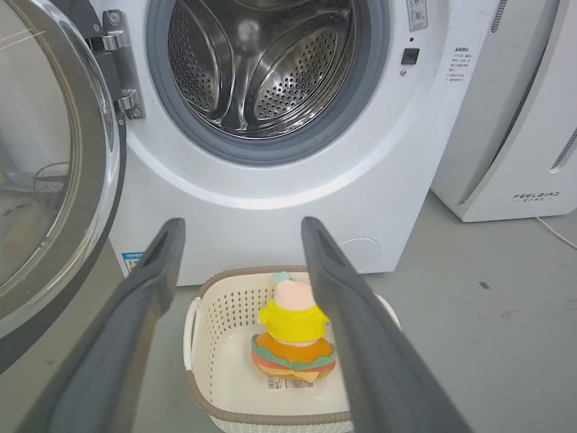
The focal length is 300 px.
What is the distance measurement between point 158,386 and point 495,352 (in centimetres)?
63.6

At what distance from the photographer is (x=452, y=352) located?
59.9 centimetres

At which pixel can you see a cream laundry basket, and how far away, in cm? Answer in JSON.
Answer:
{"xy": [222, 300], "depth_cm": 52.6}

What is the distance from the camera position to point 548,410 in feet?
1.723

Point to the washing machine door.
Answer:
(89,180)

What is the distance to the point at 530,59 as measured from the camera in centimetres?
66.1

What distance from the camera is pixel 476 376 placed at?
56.6 cm

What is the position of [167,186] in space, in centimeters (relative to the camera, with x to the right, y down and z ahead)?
(-20.5, -5.0, 47.2)

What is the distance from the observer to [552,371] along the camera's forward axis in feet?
1.906

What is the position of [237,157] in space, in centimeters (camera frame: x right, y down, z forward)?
(-8.8, -9.9, 48.9)

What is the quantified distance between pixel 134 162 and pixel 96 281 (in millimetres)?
395

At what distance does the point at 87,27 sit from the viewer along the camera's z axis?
294 mm

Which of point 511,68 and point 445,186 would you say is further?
point 445,186

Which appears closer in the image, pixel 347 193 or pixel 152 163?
pixel 152 163

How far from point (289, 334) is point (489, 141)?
0.707 m

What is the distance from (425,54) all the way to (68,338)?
31.97 inches

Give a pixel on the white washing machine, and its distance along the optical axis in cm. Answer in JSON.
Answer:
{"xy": [258, 193], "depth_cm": 53.3}

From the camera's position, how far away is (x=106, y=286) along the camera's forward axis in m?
0.636

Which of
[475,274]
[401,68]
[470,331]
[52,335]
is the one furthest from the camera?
[475,274]

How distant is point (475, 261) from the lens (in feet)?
2.641
